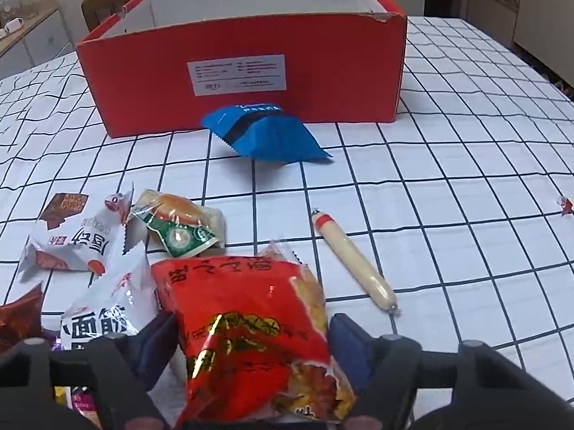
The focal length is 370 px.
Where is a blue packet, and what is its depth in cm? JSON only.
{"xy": [262, 131], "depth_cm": 24.2}
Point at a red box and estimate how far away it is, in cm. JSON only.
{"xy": [311, 43], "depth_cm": 25.3}
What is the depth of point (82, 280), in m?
0.232
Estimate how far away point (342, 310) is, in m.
0.199
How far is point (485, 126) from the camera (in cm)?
29.8
